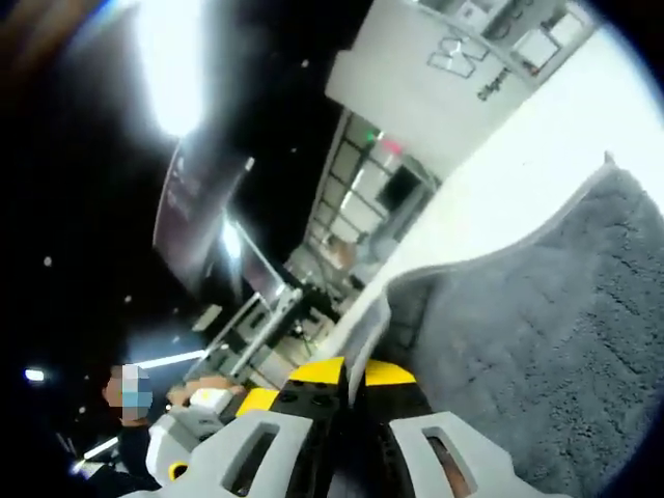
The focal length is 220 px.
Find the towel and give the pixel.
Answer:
[540,342]

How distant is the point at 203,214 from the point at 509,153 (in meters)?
0.794

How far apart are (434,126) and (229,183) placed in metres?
2.436

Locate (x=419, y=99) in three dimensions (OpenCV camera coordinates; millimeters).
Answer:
(835, -1807, 1928)

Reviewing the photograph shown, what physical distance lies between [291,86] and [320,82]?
471 millimetres

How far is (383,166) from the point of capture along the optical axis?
343.9 centimetres

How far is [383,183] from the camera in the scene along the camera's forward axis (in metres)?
3.660

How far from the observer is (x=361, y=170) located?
12.328ft

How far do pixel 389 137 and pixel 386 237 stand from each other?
136.1cm

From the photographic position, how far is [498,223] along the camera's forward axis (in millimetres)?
209

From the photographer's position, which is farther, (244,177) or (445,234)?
(244,177)

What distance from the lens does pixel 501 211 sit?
219 mm

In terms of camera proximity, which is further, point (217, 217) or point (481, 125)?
point (481, 125)

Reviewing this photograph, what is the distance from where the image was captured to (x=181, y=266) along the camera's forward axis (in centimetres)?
68.6

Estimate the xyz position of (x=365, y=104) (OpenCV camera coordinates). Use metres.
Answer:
(0.248, -1.960, 2.311)

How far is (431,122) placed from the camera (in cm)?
205.7

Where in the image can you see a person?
(125, 435)

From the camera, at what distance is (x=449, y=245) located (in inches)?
12.29

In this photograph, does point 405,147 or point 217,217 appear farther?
point 405,147
